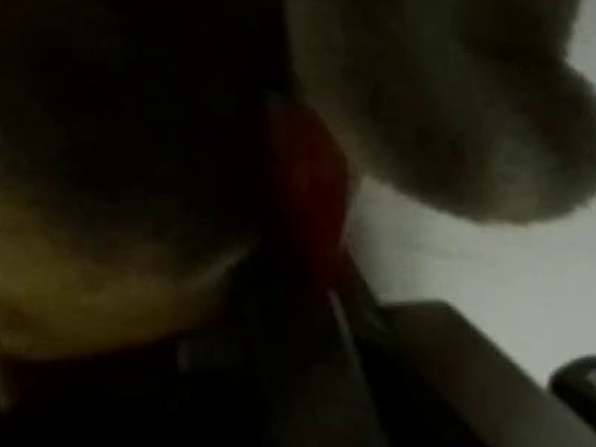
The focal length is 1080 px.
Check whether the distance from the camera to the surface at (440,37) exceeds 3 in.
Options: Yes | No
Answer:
Yes
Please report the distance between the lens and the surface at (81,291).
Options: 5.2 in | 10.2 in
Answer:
5.2 in
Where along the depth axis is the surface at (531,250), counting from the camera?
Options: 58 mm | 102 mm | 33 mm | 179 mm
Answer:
179 mm
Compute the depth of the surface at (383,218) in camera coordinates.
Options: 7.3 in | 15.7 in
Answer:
7.3 in
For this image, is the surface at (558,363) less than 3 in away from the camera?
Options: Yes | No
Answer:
No
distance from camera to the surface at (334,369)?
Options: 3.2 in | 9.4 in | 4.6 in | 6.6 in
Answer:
4.6 in
